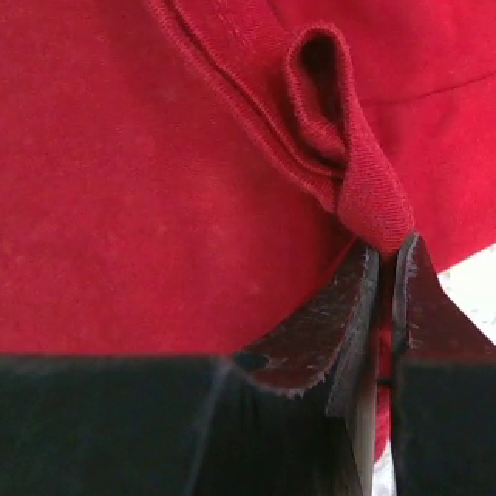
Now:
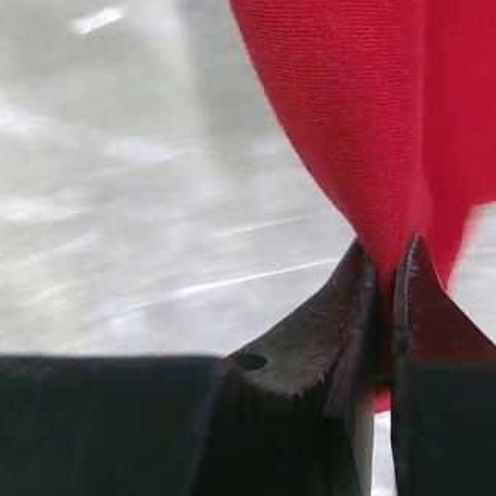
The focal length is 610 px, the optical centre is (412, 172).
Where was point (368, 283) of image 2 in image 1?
on the gripper
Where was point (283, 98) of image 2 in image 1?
moved
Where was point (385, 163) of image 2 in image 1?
moved
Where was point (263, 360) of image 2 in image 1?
on the gripper
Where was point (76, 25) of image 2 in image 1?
out of view
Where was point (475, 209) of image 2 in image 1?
out of view
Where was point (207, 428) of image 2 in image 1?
on the gripper
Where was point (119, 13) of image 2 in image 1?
out of view
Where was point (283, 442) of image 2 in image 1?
on the gripper
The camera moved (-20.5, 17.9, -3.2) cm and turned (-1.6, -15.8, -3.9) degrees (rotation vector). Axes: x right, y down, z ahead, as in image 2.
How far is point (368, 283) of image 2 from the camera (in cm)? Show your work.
Same point in image 1: it moves with the camera, so can't triangulate
Depth by eye ≈ 10.9 cm
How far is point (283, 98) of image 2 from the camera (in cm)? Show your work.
Same point in image 1: it moved, so can't triangulate
Depth by eye ≈ 12.6 cm
